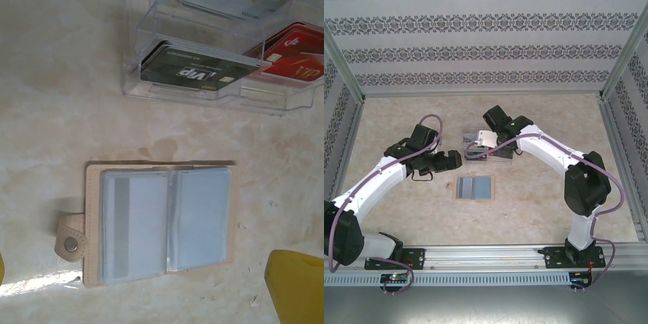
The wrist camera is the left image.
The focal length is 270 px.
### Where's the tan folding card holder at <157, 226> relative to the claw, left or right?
right

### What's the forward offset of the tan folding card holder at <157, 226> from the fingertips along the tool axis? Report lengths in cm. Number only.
11.9

